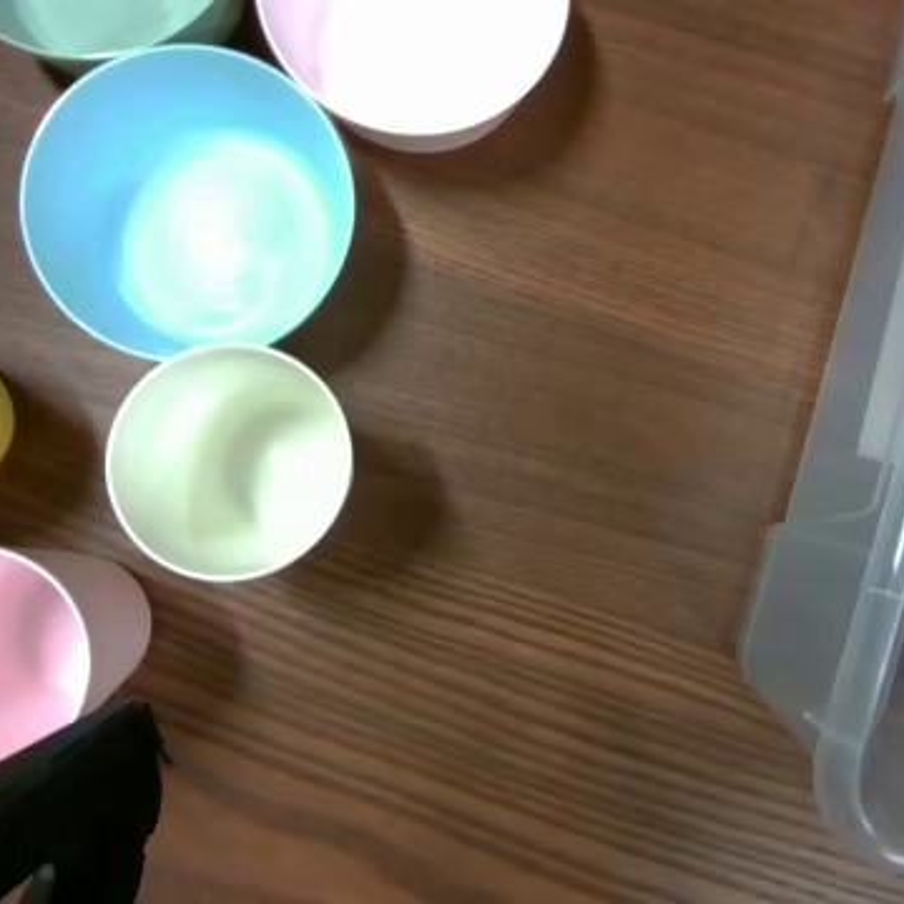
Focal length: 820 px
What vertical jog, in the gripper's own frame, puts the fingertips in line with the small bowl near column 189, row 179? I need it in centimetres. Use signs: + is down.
-2.6

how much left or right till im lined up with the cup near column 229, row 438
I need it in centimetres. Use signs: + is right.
-13.3

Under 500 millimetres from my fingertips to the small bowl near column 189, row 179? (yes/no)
yes

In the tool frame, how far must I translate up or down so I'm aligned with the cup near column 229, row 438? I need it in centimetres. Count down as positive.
6.8

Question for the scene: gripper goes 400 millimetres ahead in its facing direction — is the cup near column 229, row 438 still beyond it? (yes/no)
no

